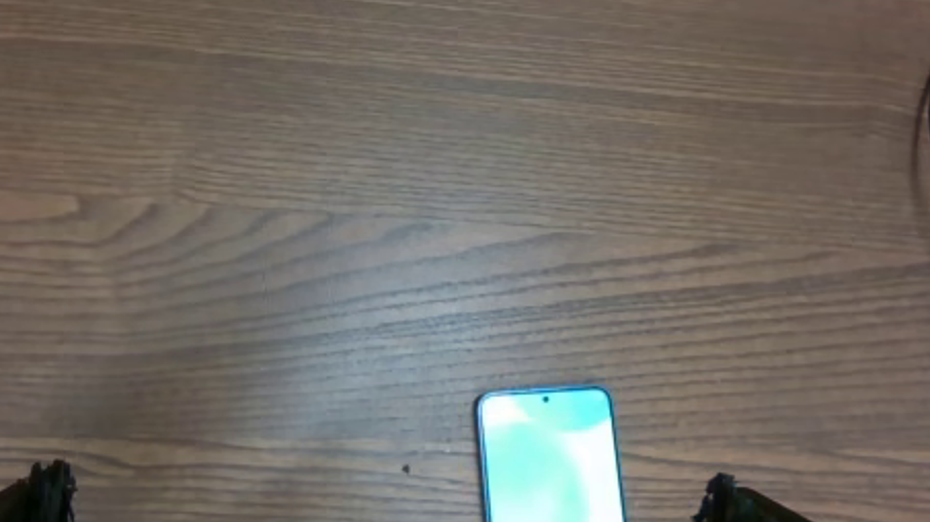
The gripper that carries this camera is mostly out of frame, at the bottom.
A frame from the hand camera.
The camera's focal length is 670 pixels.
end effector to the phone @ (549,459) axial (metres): 0.20
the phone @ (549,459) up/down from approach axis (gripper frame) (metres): down by 0.17
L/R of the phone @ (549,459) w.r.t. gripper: right
